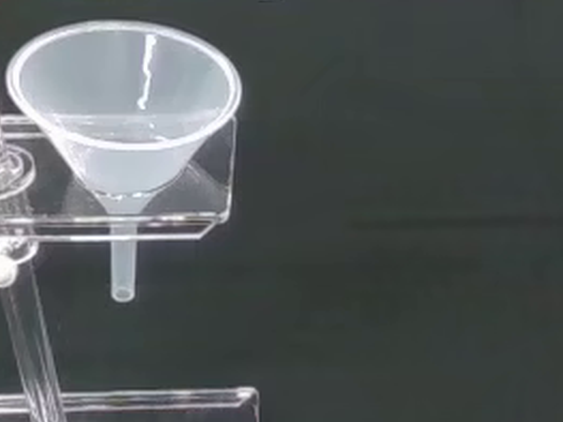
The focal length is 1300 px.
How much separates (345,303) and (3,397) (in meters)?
0.20

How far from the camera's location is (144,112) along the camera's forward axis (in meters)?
0.54

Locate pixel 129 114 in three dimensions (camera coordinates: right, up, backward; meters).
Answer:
(-0.062, 0.039, -0.543)

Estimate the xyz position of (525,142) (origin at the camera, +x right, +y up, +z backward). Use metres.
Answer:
(0.163, 0.046, -0.870)

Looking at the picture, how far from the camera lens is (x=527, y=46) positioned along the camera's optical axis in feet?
3.18

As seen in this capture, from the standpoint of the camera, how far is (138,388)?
69.7 centimetres

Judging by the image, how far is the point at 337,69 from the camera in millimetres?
949

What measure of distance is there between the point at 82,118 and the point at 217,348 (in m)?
0.23

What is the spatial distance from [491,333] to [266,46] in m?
0.34

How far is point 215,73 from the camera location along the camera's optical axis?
0.53m

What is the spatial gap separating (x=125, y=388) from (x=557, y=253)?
0.27 meters

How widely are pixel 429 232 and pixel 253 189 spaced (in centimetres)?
11.8

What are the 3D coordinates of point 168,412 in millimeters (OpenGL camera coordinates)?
(-59, -105, -682)

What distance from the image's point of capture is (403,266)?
0.77 m

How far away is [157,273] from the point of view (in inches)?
30.48

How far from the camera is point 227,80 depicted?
0.52 m

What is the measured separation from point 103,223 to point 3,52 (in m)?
0.50

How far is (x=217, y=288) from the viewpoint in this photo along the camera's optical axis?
2.499ft
